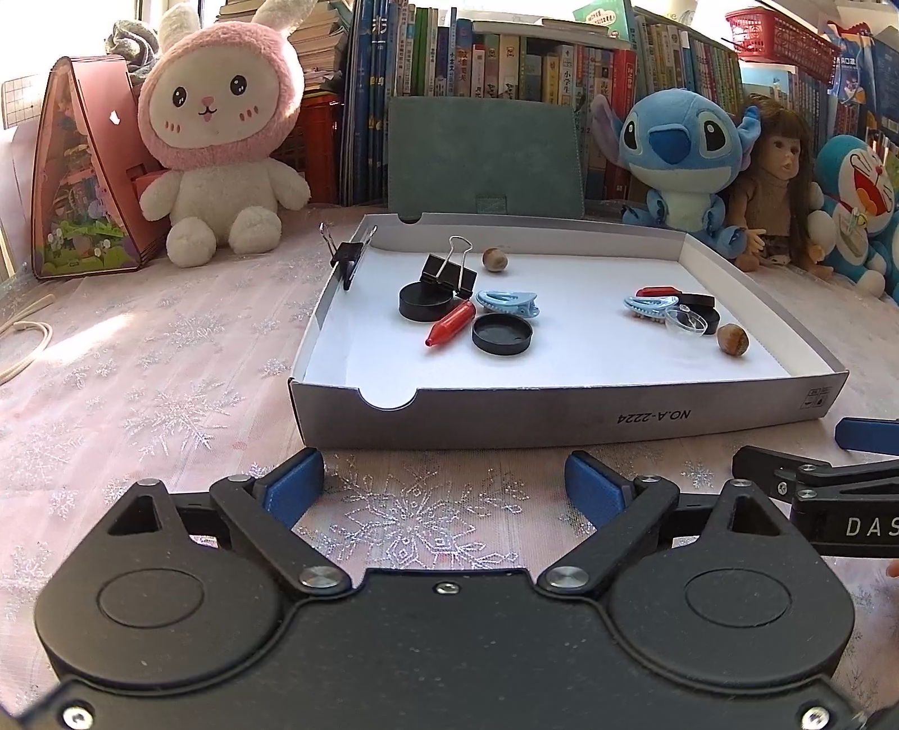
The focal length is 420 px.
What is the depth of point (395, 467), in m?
0.16
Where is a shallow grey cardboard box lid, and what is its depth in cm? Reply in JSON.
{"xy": [562, 416], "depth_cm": 15.5}
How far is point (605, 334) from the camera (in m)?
0.24
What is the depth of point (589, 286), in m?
0.29
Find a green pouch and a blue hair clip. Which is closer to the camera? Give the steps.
Green pouch: pixel (484, 158), depth ≈ 41.0 cm
Blue hair clip: pixel (509, 302), depth ≈ 24.4 cm
Depths: 24.4 < 41.0
Closer: blue hair clip
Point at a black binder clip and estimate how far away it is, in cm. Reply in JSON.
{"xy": [447, 275], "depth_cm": 25.0}
